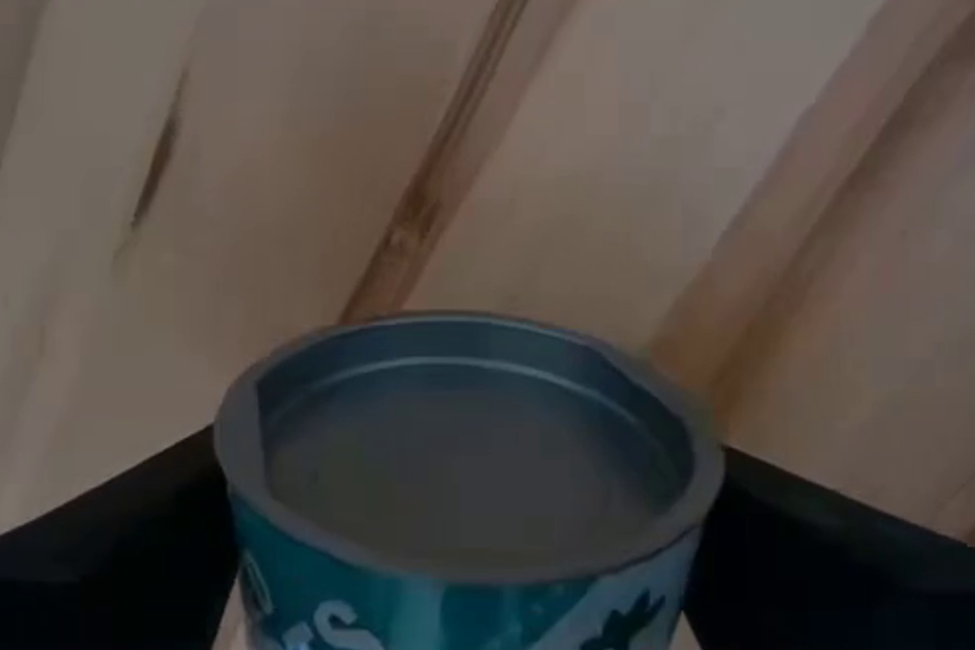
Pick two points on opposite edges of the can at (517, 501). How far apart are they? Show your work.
Physical span ≈ 5.6 cm
Opposite edges: (230, 501), (712, 501)
Span in the image = 712 - 230 = 482 px
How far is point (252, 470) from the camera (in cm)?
7.6
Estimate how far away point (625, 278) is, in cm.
11.9
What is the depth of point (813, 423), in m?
0.134
